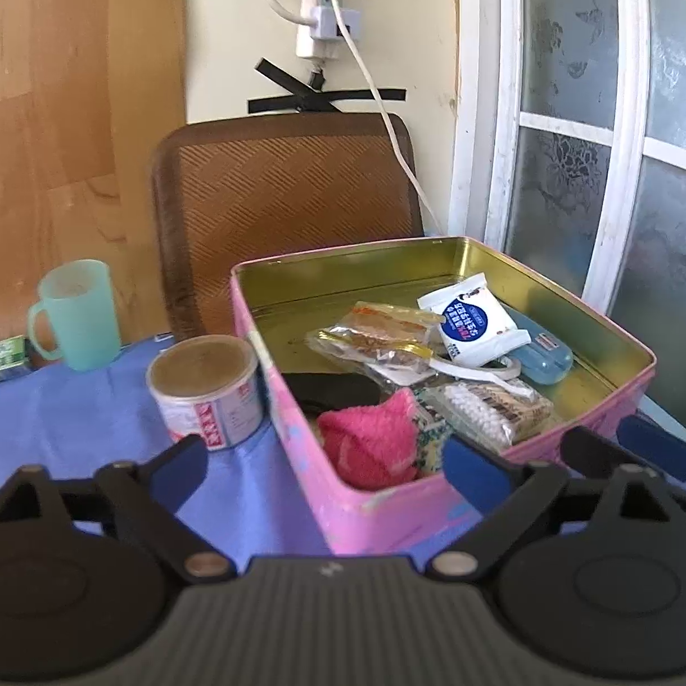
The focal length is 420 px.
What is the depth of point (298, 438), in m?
0.238
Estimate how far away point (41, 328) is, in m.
0.365
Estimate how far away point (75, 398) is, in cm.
34.5
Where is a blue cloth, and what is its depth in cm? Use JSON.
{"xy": [72, 423], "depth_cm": 31.6}
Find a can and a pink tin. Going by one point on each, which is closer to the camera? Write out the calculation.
Can: at (203, 382), depth ≈ 28.3 cm
Pink tin: at (290, 296), depth ≈ 45.6 cm
Comparison: 28.3 < 45.6
Closer to the camera: can
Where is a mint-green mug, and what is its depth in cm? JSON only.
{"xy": [75, 293], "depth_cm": 35.1}
